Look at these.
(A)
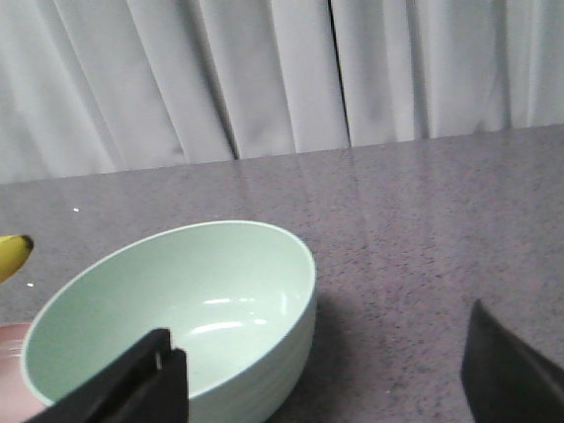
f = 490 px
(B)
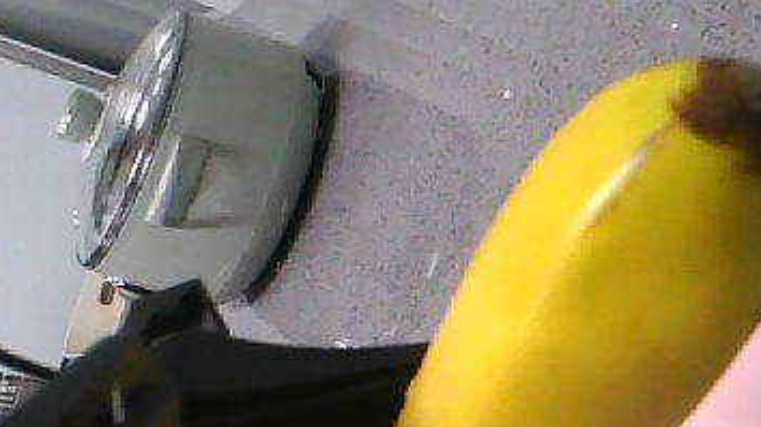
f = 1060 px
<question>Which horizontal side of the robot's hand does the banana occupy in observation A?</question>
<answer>left</answer>
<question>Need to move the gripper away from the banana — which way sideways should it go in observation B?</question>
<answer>left</answer>
